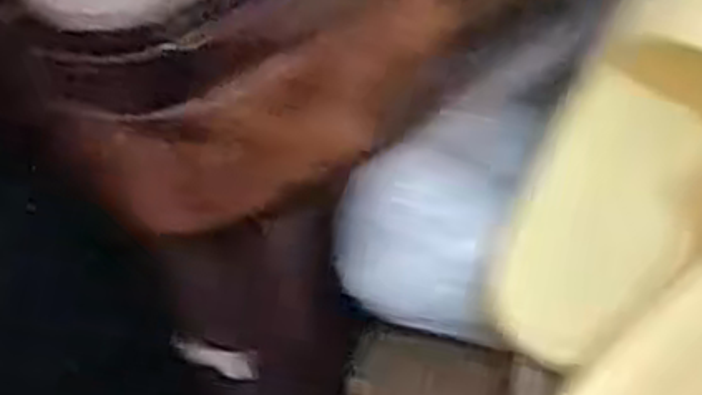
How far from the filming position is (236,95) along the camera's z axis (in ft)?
1.424

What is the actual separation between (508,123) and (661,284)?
3.96 inches

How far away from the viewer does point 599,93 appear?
0.505 m

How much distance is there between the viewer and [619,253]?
494mm

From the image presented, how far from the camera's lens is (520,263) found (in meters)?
0.514

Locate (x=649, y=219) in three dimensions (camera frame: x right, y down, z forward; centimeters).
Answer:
(12.9, 0.9, 49.0)

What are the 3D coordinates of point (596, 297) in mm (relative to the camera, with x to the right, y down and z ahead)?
(107, 43, 495)

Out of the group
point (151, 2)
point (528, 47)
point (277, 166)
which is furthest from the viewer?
point (528, 47)

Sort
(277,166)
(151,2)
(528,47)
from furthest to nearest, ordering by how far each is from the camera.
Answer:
1. (528,47)
2. (277,166)
3. (151,2)

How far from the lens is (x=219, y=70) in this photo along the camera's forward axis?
426mm

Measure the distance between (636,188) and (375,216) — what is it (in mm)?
121

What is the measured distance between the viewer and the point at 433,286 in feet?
1.792

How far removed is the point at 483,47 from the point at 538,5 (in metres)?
0.032

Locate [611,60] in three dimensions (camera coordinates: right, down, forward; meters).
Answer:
(0.114, -0.060, 0.505)

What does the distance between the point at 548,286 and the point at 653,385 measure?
0.216 ft

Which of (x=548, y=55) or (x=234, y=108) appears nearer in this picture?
(x=234, y=108)

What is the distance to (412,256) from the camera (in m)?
0.543

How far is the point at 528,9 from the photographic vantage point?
1.657 feet

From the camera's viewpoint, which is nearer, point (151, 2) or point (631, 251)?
point (151, 2)

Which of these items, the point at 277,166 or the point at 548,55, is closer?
the point at 277,166

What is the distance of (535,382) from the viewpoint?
20.52 inches

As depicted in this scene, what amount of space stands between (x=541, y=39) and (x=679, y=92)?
0.217ft

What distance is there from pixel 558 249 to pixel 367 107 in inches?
4.32
